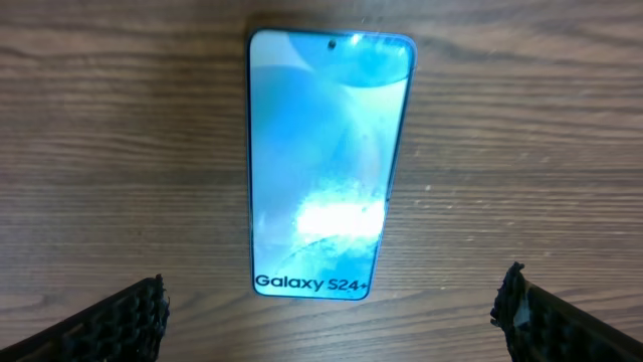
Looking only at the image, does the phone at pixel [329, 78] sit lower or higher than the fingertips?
higher
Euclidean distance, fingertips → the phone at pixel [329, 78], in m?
0.096
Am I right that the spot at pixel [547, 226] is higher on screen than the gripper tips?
yes
